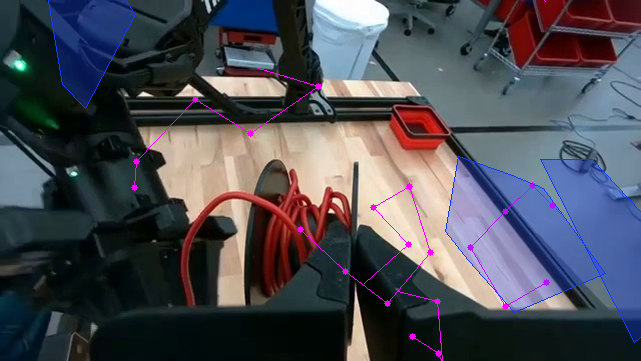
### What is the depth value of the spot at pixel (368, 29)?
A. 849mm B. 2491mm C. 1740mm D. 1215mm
C

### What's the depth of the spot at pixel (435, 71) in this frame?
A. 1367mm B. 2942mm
B

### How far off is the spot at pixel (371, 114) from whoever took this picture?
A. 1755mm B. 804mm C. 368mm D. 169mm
B

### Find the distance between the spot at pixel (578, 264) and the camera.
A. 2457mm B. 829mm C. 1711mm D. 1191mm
C

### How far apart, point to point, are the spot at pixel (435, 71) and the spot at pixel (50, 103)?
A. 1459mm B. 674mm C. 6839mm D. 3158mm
D

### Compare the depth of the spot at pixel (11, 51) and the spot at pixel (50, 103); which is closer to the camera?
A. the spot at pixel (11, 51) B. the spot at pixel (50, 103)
A

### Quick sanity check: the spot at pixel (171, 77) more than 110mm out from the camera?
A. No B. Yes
B

